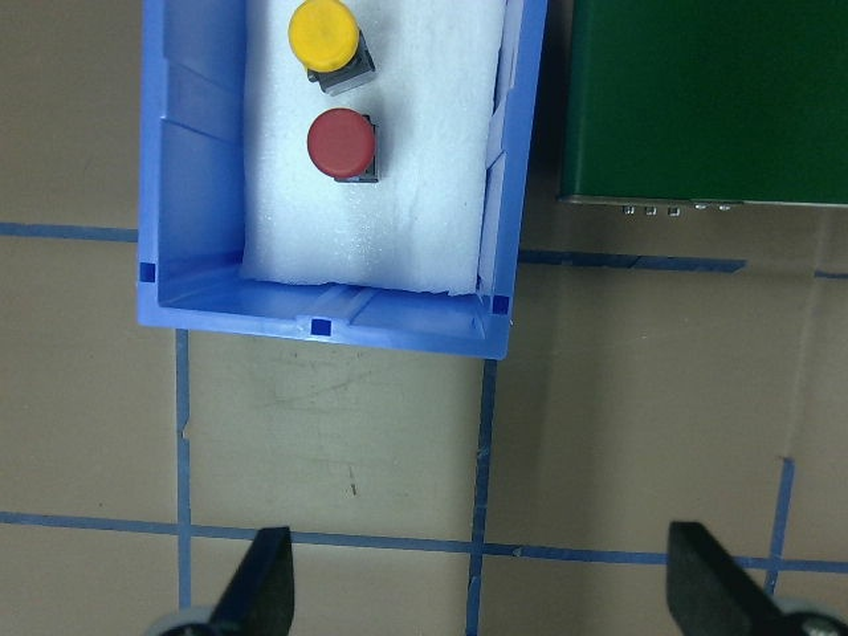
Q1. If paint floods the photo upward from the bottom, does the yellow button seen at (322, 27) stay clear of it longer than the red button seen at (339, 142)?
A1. Yes

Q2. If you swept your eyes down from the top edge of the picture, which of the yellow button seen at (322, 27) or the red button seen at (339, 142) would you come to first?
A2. The yellow button

